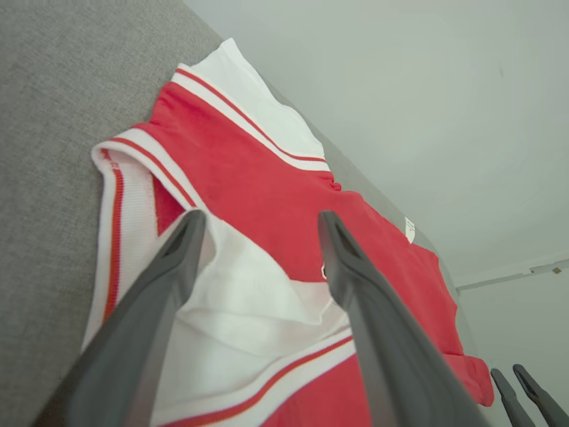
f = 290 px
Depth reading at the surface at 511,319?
856 millimeters
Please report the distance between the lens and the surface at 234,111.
166 millimeters
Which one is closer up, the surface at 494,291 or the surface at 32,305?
The surface at 32,305
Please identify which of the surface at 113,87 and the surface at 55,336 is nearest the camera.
The surface at 55,336
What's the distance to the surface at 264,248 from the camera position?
147 millimeters
